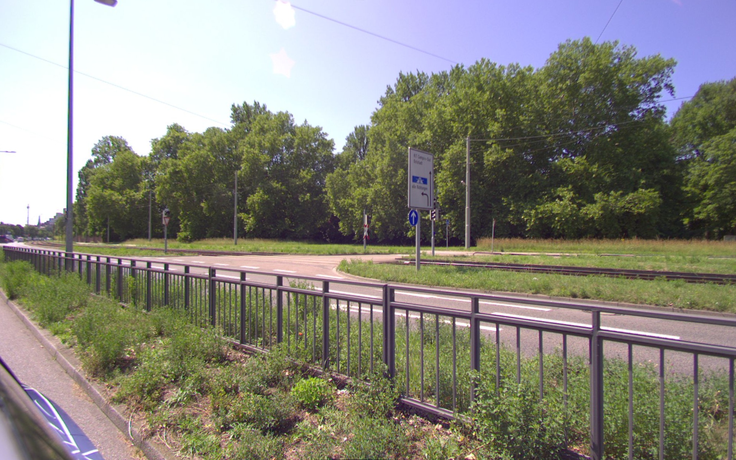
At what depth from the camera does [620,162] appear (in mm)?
40213

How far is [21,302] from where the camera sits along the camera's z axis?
25.1 ft

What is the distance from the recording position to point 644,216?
36.9 metres

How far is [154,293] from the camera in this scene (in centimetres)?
646

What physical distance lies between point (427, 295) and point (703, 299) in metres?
5.99

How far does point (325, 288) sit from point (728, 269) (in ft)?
50.7

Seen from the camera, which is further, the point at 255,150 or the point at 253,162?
the point at 255,150

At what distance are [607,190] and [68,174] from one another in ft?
154

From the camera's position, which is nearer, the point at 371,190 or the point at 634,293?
the point at 634,293

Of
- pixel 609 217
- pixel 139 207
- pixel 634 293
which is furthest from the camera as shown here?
pixel 139 207

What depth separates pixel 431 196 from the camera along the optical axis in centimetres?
1421

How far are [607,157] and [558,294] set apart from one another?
38.6m

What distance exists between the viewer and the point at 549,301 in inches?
379

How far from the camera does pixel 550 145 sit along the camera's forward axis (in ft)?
143

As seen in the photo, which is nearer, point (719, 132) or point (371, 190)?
point (371, 190)

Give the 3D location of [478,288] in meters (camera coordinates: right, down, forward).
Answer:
(3.40, 1.71, 11.18)

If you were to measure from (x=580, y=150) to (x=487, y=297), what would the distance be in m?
38.1

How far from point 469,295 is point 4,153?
41072mm

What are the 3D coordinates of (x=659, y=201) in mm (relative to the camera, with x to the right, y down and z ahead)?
(27695, -2494, 35640)

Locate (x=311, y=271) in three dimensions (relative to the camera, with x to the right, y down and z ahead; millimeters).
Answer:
(-2329, 1899, 17410)

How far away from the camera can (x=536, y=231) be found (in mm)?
38907

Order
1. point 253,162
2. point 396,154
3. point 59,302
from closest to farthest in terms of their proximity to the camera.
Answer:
point 59,302
point 396,154
point 253,162

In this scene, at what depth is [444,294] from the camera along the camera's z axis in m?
10.8
